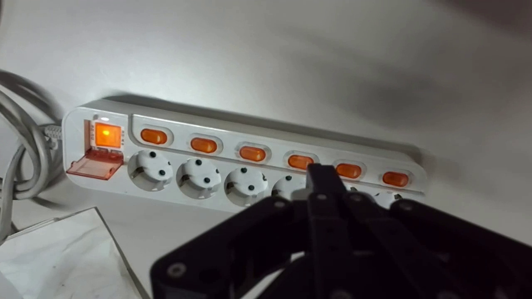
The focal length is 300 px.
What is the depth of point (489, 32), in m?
0.260
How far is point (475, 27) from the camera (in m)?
0.259
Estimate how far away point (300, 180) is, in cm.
27.4
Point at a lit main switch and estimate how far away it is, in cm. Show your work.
Location: (107, 135)
Edges: (94, 134), (121, 137)
Span in the image = √((121 - 94)² + (137 - 134)²) = 27 px
Real span ≈ 2.3 cm
Depth = focal length × real span / span in the image = 300 × 2.3 / 27 = 25.6 cm
